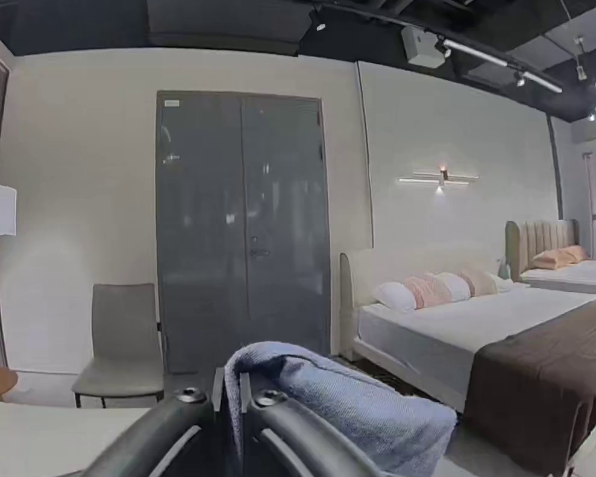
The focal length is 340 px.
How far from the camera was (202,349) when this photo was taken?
2.608m

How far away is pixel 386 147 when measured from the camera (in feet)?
10.459

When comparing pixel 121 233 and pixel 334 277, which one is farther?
pixel 334 277

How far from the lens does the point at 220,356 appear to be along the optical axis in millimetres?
2662

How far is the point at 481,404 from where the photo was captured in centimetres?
145.4

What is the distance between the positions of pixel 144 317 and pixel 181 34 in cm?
223.8

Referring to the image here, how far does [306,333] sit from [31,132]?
290.3 centimetres

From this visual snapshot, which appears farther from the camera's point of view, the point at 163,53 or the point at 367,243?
the point at 367,243

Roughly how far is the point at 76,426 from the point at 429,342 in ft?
6.088

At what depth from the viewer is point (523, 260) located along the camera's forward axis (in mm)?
3703

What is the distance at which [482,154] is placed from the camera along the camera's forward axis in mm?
3680

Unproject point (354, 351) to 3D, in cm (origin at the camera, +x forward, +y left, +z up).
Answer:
(280.5, -49.7, -94.7)

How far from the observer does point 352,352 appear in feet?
9.331

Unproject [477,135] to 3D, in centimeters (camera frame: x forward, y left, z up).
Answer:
(366.7, -217.9, 118.3)

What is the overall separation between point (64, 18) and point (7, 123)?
110.9 cm

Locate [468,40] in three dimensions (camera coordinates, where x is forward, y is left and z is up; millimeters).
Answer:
(2552, -1612, 1729)

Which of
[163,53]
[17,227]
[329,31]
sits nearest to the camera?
[17,227]

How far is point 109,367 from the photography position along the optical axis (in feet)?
4.937

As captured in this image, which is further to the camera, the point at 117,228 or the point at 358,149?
the point at 358,149

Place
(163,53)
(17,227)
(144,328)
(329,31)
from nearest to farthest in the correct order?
(144,328)
(17,227)
(163,53)
(329,31)

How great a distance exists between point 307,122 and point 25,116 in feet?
8.066

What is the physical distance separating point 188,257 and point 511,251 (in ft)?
12.060

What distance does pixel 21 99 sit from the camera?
2.056m
